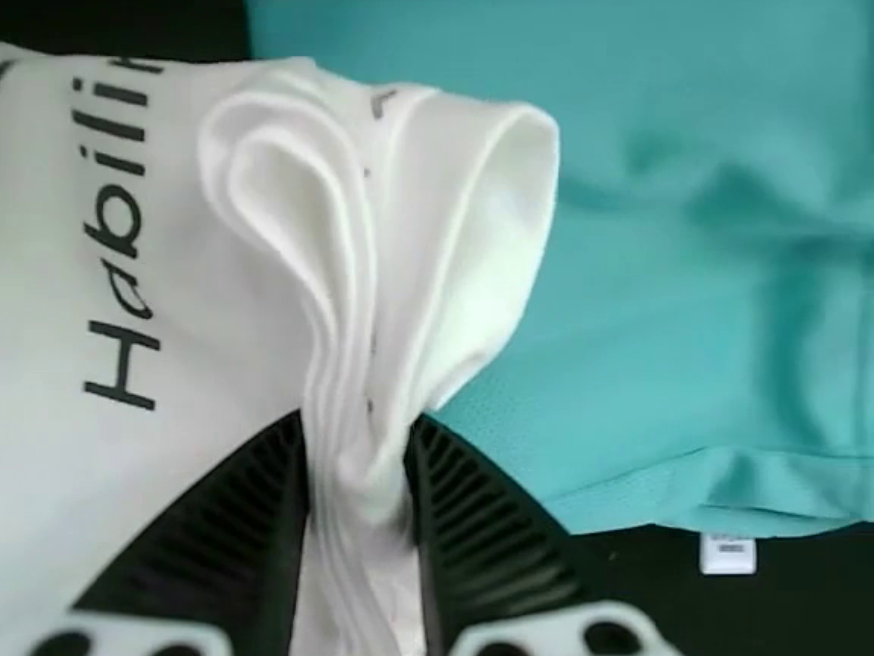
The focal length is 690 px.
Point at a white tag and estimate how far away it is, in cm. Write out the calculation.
Position in the image: (724, 555)
Edge pixels: (700, 555), (756, 555)
Span in pixels = 756 - 700 = 56 px
Actual span ≈ 1.7 cm
Depth = focal length * actual span / span in pixels = 690 * 1.7 / 56 = 20.9 cm
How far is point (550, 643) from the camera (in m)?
0.07
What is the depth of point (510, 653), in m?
0.07
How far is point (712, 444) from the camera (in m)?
0.19
